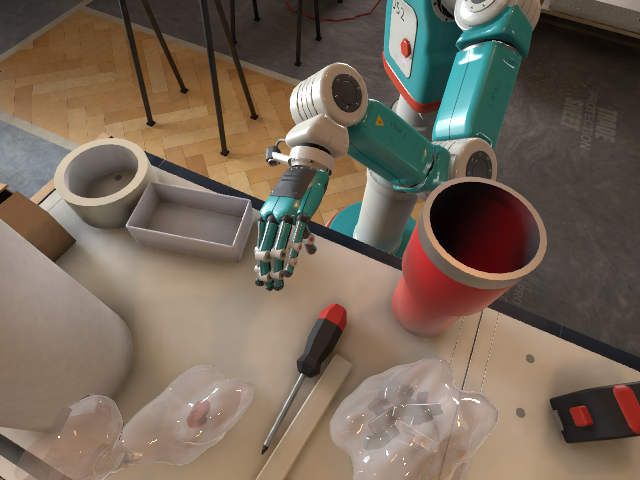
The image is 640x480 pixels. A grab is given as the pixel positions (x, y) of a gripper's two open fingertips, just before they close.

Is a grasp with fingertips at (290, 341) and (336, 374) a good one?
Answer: Yes

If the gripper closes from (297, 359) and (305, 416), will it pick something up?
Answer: No

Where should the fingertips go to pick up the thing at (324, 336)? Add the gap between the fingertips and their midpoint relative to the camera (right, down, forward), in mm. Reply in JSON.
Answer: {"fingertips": [[284, 365], [325, 386]], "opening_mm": 46, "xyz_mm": [-16, 140, 393]}

